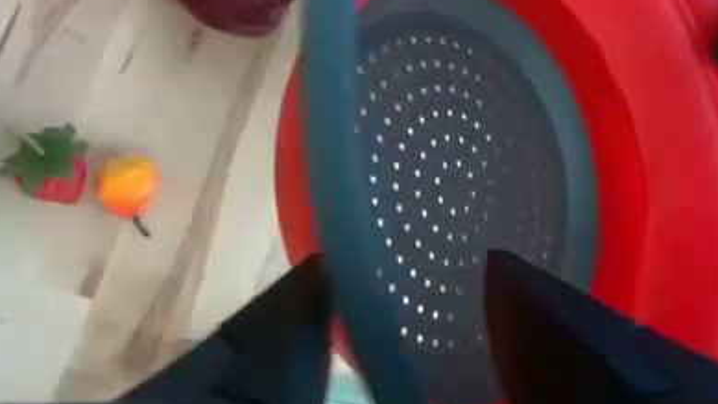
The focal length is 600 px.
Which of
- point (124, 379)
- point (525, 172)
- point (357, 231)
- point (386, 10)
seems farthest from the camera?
point (124, 379)

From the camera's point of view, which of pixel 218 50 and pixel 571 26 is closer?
pixel 571 26

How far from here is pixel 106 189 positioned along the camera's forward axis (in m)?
0.296

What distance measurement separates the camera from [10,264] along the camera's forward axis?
29.1 cm

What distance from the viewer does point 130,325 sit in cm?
32.7

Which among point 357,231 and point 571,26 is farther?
point 571,26

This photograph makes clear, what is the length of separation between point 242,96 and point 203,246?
0.091m

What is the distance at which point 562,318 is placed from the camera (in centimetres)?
7.7

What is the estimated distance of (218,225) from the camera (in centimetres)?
35.5

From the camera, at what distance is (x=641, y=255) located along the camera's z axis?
21.4 cm

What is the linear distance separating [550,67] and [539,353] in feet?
0.503

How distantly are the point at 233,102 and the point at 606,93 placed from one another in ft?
0.714

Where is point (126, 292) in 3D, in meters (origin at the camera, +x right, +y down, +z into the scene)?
(-0.124, 0.048, 0.325)

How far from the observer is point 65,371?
309 millimetres

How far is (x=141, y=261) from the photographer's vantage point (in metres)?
0.329

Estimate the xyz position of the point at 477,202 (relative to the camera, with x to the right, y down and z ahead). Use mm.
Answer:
(37, 0, 190)

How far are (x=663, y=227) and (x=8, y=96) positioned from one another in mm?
291

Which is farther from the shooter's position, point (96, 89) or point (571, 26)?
point (96, 89)

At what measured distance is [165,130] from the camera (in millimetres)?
333

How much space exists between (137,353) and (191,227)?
0.240 feet

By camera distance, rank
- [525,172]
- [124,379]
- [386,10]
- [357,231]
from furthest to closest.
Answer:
[124,379], [525,172], [386,10], [357,231]

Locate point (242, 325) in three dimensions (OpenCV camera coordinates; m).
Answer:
(-0.015, 0.016, 0.077)

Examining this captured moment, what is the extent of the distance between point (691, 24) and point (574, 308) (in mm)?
165
